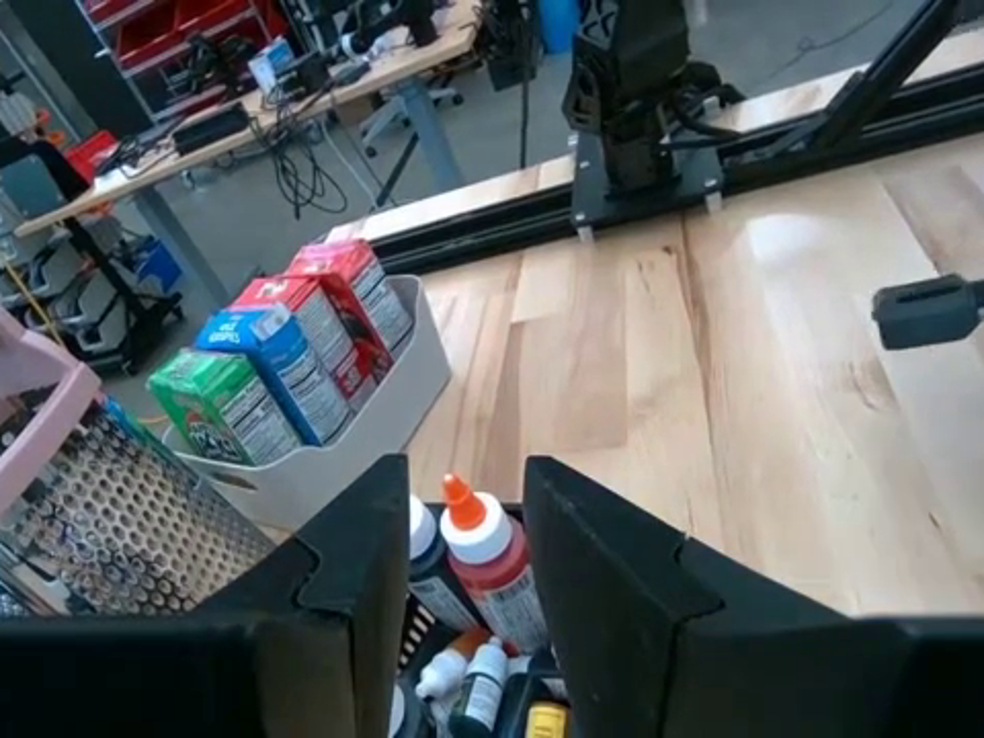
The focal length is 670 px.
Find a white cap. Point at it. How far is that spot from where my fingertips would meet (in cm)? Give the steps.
Where the fingertips would meet: at (470, 491), depth ≈ 11.0 cm
White cap: at (478, 544), depth ≈ 26.8 cm
Forward = object depth - fingertip depth = 26.8 - 11.0 = 15.8 cm
Right of the fingertips ≈ 1.8 cm
Down from the fingertips ≈ 4.9 cm
Straight-line distance = √(forward² + right² + down²) = √(15.8² + 1.8² + 4.9²) = 16.6 cm
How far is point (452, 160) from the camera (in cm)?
243.4
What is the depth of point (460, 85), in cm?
413.2
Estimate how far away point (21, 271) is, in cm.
271.4
